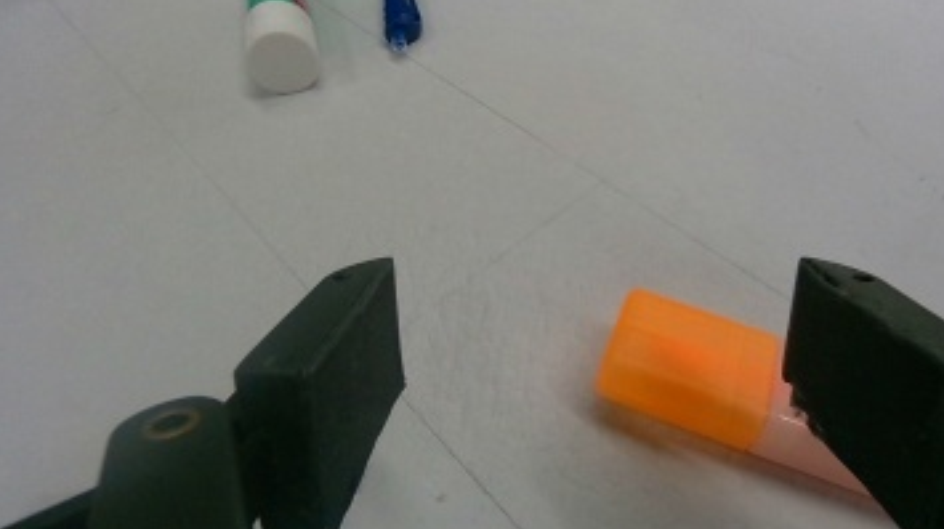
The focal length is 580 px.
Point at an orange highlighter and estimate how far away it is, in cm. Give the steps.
Position in the image: (692, 362)
Opposite edges: (727, 445), (768, 333)
Size in the image = sqrt((768 - 727)^2 + (445 - 333)^2) = 119 px
Physical size ≈ 2.7 cm
Distance = focal length * physical size / size in the image = 580 * 2.7 / 119 = 13.2 cm
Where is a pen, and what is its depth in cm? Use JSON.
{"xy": [400, 3], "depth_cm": 25.0}
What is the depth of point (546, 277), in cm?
16.6
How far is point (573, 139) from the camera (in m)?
0.205
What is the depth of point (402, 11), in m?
0.246
